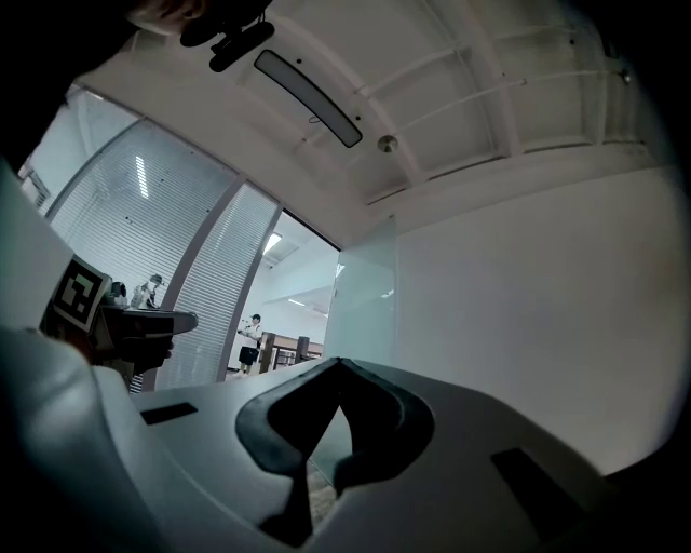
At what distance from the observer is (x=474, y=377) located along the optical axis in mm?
878

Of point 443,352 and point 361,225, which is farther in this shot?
point 361,225

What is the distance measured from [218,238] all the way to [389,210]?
2328 mm

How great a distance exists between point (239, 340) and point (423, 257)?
4776 mm

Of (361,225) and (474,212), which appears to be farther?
(361,225)

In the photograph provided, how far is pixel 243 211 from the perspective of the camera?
3.949ft

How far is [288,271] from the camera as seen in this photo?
411.0 cm

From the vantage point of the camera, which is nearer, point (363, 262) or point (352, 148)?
point (363, 262)

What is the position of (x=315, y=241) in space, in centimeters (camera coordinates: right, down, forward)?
(-64.3, -85.8, 372.7)

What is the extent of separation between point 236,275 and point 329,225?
4.128 ft

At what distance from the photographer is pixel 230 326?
98.9 centimetres

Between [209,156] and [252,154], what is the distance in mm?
431

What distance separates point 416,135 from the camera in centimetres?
164.9

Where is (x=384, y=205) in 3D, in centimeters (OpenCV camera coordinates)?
(69.5, -120.8, 254.1)

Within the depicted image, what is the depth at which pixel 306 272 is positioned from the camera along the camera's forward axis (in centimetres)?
349.8

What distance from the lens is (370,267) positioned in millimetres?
1471

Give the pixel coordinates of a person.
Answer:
(251,336)

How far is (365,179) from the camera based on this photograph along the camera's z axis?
247.8 centimetres
